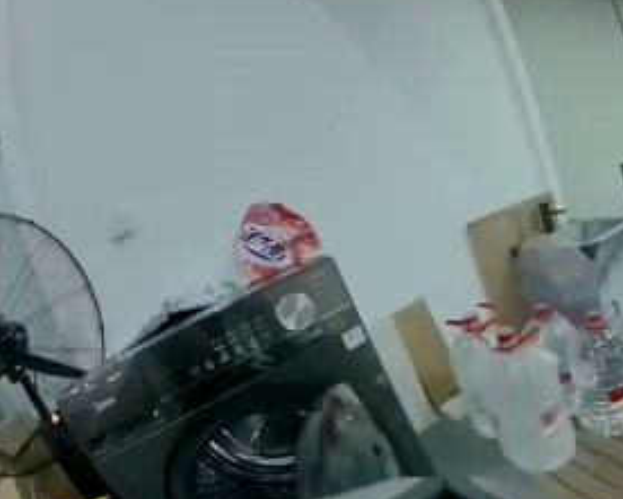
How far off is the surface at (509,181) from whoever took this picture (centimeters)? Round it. Somewhere near 161 centimeters.
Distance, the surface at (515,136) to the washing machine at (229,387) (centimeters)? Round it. About 183 centimeters.
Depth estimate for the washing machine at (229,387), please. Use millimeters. Roughly 609 millimeters from the viewpoint.
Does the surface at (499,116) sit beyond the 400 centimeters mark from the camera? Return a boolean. False
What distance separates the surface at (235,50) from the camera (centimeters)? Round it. Roughly 143 centimeters.
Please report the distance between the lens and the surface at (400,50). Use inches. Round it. Roughly 61 inches from the viewpoint.
